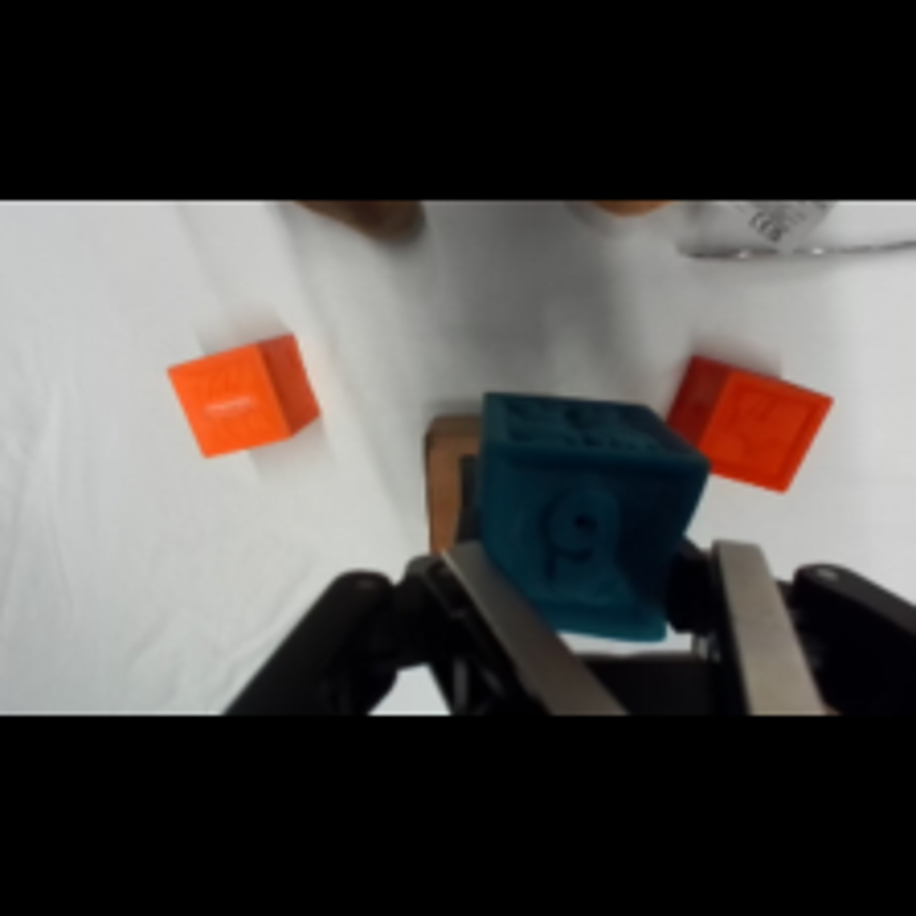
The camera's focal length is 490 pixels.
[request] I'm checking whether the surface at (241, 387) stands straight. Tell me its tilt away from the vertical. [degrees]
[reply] 87°
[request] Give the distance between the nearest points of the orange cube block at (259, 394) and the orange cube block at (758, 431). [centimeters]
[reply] 21.4 centimeters
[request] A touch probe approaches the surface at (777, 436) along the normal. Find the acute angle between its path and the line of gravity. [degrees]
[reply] 1°
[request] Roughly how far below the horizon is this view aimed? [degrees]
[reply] 72°
